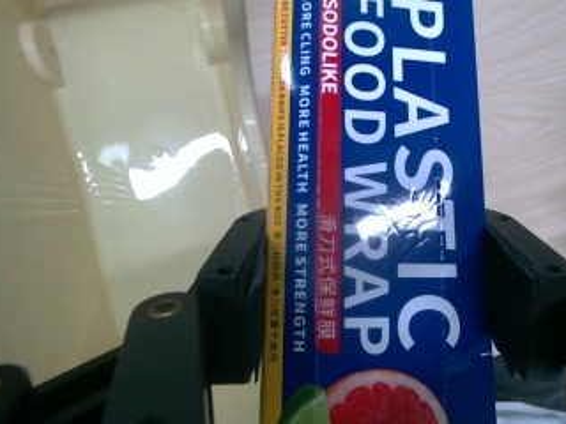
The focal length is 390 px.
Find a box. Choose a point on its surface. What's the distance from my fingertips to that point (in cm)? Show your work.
Where the fingertips would meet: pixel (367, 237), depth ≈ 11.4 cm
Box: pixel (377, 343), depth ≈ 8.3 cm
Ahead = object depth - fingertip depth = 8.3 - 11.4 = -3.1 cm
Right of the fingertips ≈ 0.0 cm
Down from the fingertips ≈ 2.1 cm
Straight-line distance = √(ahead² + right² + down²) = √((-3.1)² + 0.0² + 2.1²) = 3.7 cm
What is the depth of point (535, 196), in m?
0.44
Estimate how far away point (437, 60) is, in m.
0.10
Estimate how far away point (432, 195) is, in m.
0.09
